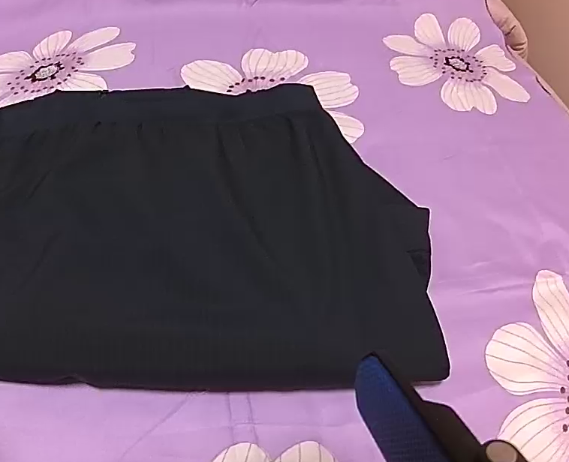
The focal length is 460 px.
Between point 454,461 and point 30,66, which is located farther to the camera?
point 30,66

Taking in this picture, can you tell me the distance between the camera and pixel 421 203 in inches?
17.21

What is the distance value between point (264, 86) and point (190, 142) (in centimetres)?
17.4

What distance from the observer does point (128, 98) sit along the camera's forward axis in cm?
46.1

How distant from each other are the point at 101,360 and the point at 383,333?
0.192 metres

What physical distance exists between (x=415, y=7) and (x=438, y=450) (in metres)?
0.789

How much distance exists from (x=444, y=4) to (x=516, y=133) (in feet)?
1.060

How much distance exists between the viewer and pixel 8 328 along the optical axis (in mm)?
278

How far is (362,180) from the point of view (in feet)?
1.323

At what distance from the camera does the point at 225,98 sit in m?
0.481

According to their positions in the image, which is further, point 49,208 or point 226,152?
point 226,152

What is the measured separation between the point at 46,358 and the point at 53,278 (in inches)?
2.41

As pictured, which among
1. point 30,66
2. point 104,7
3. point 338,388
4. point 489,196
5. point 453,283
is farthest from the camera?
point 104,7

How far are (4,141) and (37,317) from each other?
0.232 m

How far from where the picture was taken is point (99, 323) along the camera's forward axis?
0.955 ft

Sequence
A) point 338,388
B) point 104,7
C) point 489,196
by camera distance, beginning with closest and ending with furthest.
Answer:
1. point 338,388
2. point 489,196
3. point 104,7

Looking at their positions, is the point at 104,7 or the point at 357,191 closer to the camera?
the point at 357,191

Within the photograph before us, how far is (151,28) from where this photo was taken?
0.629m

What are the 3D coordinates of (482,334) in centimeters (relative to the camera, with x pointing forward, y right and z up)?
(35.0, 16.6, -8.2)

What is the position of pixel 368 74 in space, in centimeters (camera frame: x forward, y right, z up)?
(59.1, 11.9, 20.5)

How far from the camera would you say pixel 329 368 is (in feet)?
0.995

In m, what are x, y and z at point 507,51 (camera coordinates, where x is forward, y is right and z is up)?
(0.690, 0.400, 0.296)

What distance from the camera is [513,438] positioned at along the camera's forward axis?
0.294 m
